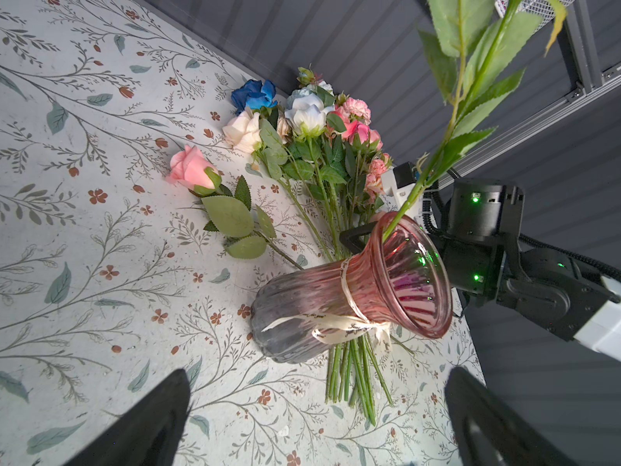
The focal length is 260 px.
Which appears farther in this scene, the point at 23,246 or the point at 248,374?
the point at 248,374

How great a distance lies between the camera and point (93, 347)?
9.32 inches

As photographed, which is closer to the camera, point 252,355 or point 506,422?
point 506,422

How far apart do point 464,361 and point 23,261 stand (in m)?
0.78

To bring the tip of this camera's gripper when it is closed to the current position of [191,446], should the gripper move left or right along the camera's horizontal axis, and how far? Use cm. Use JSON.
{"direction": "left", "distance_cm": 11.5}

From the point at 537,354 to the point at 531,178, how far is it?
0.43 meters

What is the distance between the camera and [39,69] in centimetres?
29.6

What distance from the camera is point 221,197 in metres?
0.34

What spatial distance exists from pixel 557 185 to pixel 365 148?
548 mm

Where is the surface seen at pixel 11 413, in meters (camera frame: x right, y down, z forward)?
(-0.219, 0.124, 0.197)

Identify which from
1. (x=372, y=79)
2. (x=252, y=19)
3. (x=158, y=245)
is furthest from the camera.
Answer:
(x=372, y=79)

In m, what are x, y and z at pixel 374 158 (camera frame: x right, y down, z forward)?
(0.137, -0.149, 0.555)

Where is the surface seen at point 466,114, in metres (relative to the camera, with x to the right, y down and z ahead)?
(0.098, -0.069, 0.161)

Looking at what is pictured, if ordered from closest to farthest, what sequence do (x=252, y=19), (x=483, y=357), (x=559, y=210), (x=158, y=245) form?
(x=158, y=245)
(x=252, y=19)
(x=559, y=210)
(x=483, y=357)

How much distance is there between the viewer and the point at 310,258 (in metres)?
0.44

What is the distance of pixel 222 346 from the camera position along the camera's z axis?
30.2 cm

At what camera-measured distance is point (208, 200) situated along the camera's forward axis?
330mm

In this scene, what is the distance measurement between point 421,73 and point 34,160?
67.6 centimetres

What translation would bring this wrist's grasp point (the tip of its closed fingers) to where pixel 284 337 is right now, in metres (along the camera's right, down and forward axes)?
(-0.029, 0.050, 0.178)

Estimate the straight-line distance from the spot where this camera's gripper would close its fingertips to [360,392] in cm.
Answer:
34.7

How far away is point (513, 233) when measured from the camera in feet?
0.88

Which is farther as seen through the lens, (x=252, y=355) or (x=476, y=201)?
(x=252, y=355)

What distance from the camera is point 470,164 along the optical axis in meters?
0.83

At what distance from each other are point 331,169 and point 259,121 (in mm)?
139

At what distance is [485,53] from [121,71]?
1.383 feet

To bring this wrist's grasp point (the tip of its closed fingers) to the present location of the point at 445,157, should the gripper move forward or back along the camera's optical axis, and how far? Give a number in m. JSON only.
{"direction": "forward", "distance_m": 0.073}

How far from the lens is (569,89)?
2.120 ft
